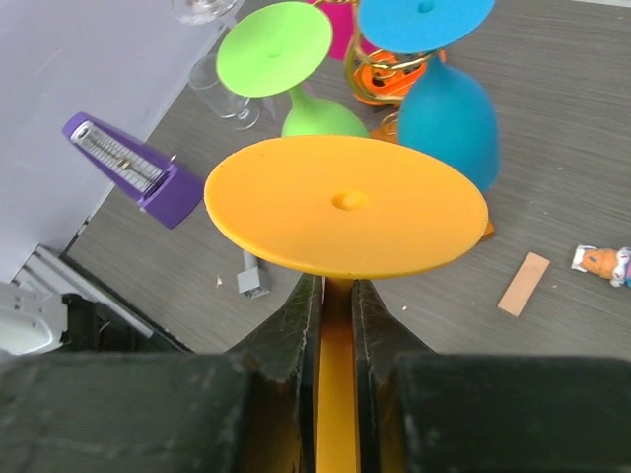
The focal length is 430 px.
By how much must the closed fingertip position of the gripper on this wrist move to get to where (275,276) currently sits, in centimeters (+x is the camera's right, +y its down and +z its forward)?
(-6.4, 3.9, 45.9)

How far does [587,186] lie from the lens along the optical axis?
1.603ft

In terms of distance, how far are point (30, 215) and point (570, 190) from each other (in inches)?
34.18

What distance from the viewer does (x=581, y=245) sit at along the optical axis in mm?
448

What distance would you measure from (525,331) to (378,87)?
1.304 feet

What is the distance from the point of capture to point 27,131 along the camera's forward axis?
736mm

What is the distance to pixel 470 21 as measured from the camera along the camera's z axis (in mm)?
214

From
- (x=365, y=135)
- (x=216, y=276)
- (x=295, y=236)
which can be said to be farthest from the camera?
(x=216, y=276)

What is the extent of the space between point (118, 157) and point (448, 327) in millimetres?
492

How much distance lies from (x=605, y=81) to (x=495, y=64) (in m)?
0.147

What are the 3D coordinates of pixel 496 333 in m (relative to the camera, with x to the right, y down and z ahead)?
(0.206, 0.111, 0.469)

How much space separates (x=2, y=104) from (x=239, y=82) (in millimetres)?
629

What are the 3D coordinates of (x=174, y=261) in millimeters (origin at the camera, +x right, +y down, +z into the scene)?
(-222, 40, 689)

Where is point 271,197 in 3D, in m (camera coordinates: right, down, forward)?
(-0.011, -0.010, 0.112)

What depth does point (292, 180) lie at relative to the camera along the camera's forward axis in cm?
12.0

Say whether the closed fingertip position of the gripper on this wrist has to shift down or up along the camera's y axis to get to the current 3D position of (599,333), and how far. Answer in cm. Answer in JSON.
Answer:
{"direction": "down", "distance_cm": 8.6}

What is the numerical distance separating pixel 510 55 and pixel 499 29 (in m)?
0.056

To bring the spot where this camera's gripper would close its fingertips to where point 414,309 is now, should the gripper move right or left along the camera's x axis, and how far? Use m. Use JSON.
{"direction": "right", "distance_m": 0.114}

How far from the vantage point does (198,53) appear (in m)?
0.926

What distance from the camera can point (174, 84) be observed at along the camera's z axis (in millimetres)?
911

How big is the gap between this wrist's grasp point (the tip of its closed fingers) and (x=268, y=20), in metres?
0.205

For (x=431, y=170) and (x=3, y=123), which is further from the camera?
(x=3, y=123)

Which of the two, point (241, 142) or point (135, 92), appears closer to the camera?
point (241, 142)

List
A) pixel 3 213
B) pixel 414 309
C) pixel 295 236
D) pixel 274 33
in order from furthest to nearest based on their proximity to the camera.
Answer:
1. pixel 3 213
2. pixel 414 309
3. pixel 274 33
4. pixel 295 236

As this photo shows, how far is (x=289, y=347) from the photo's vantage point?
0.085 metres

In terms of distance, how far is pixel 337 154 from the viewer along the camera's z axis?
13.5 cm

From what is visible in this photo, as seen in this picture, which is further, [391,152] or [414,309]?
[414,309]
